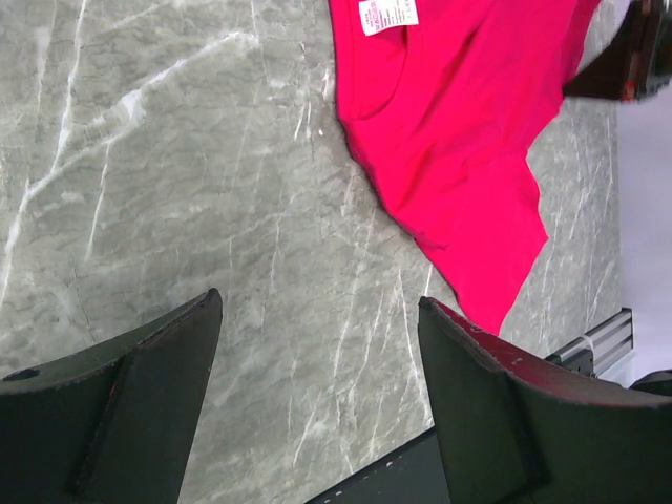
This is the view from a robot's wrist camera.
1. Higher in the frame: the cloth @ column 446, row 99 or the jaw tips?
the cloth @ column 446, row 99
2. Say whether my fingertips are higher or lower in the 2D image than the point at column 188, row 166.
lower
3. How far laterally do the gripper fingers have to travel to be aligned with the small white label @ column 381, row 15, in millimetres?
right by 37mm
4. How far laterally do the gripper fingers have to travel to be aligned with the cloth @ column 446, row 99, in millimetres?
right by 101mm
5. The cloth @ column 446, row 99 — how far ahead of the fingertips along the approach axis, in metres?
0.254m
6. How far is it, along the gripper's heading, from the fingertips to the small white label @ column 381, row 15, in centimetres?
24.4cm
